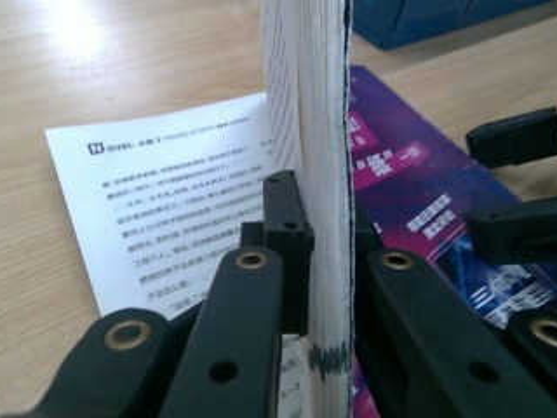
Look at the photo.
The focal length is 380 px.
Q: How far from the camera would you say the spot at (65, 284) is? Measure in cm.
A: About 13.8cm from the camera.
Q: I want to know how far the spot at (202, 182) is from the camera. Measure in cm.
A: Estimated at 17.4cm.
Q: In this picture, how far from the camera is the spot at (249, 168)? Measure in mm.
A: The spot at (249, 168) sits about 182mm away.
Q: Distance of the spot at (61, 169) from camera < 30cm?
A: yes
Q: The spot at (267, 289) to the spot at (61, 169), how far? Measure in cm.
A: My estimate is 13.7cm.
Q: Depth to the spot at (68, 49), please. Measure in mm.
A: The camera is 229mm from the spot at (68, 49).
